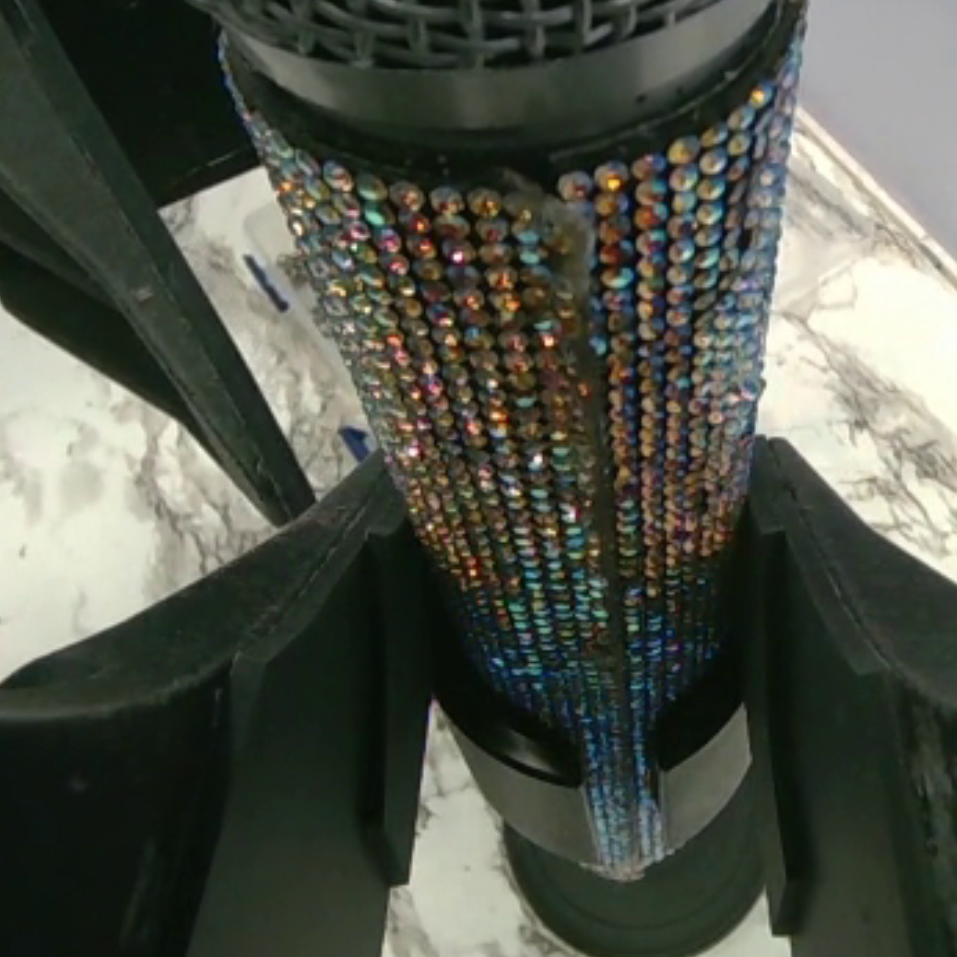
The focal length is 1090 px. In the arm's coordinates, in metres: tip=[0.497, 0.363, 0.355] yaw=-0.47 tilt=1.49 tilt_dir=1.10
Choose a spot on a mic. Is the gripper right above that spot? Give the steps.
Mic: pixel (562, 369)
Going straight down, the gripper lands at: (653, 862)
Gap right in the picture ≈ 0.003 m
Gap up in the picture ≈ -0.028 m, ignoring height (the point only appears above the landing spot because of the viewpoint)
Picture right, in the arm's axes = (cos(yaw), sin(yaw)) = (cos(-0.47), sin(-0.47)) = (0.892, -0.453)
Picture up, in the arm's axes = (-sin(yaw), cos(yaw)) = (0.453, 0.892)
Move = gap right × picture right + gap up × picture up = 0.003 × (0.892, -0.453) + (-0.028) × (0.453, 0.892) = (-0.010, -0.026) m
Goal = tip + move = (0.497, 0.363) + (-0.010, -0.026) = (0.487, 0.337) m
Distance to move = √((-0.010)² + (-0.026)²) = 0.028 m
Lined up (within 0.02 m)? 0.028 ≥ 0.02, so no
